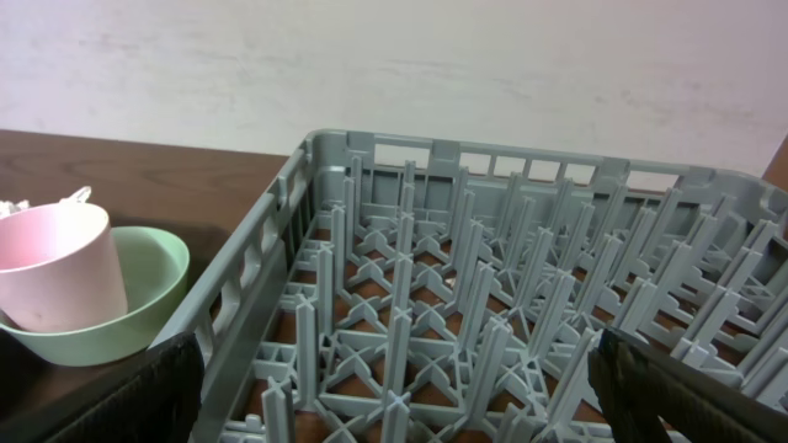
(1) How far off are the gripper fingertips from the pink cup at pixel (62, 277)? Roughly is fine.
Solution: It's 10in.
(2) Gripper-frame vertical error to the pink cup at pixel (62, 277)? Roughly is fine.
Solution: The gripper should go 2in down.
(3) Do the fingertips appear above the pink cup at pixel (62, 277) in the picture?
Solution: No.
